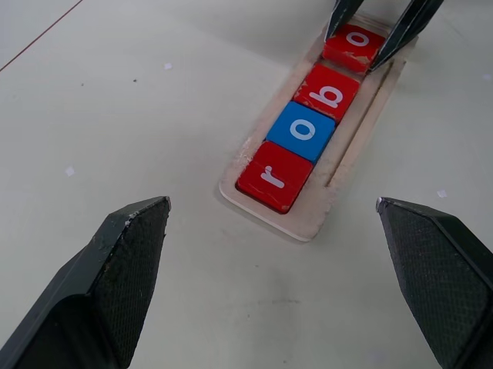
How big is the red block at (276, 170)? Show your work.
Physical size ≈ 3.4 cm
Edge pixels: (259, 201), (288, 150)
Apparent size = √((288 − 259)² + (201 − 150)²) = 59 px
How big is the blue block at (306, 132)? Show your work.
Physical size ≈ 3.2 cm
Edge pixels: (277, 118), (327, 143)
Apparent size = √((327 − 277)² + (143 − 118)²) = 56 px
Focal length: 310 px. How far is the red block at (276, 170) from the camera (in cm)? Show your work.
Depth = focal length × physical size ÷ apparent size = 310 × 3.4 ÷ 59 = 17.9 cm
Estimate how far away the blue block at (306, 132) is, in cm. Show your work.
Depth = focal length × physical size ÷ apparent size = 310 × 3.2 ÷ 56 = 17.7 cm
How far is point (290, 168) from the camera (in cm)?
16.6
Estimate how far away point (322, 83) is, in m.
0.188
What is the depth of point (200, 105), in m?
0.194
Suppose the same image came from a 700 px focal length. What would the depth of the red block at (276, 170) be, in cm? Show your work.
Depth = focal length × physical size ÷ apparent size = 700 × 3.4 ÷ 59 = 40.3 cm
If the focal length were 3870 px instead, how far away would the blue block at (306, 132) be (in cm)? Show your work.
Depth = focal length × physical size ÷ apparent size = 3870 × 3.2 ÷ 56 = 221.1 cm
